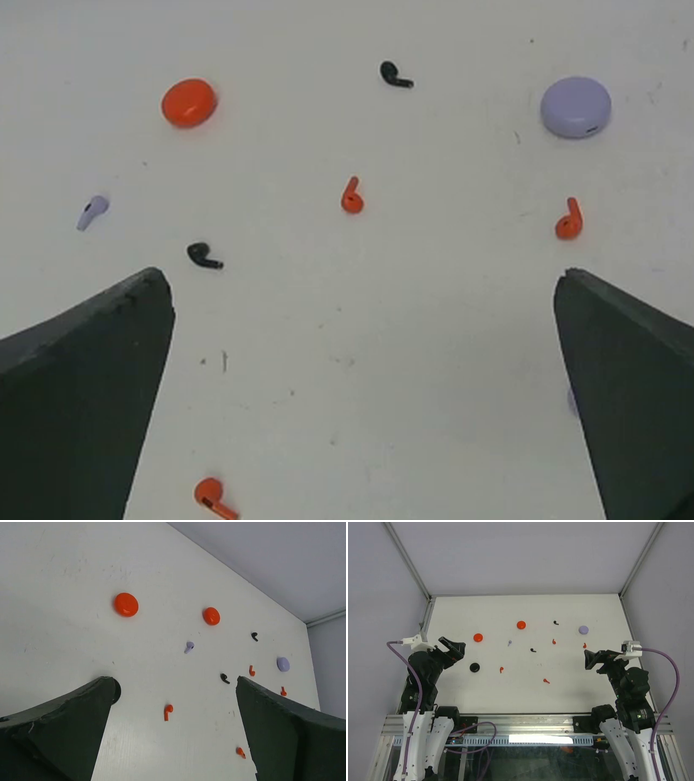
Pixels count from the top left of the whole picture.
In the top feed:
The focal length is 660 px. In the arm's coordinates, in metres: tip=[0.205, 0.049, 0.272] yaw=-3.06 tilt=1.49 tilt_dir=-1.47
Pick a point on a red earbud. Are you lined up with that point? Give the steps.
Red earbud: pixel (215, 498)
Where the gripper would land, going straight down: (486, 503)
Error right in the image: about -0.160 m
Error up in the image: about 0.009 m
Image right, in the arm's axes = (cos(yaw), sin(yaw)) = (cos(-3.06), sin(-3.06)) = (-0.997, -0.082)
Image up, in the arm's axes = (-sin(yaw), cos(yaw)) = (0.082, -0.997)
Move = error right * image right + error up * image up = -0.160 * (-0.997, -0.082) + 0.009 * (0.082, -0.997) = (0.160, 0.004) m
New position = tip + move = (0.205, 0.049) + (0.160, 0.004) = (0.365, 0.053) m
Distance to move = sqrt(0.160^2 + 0.004^2) = 0.160 m
Lined up (within 0.02 m)? 0.160 >= 0.02, so no
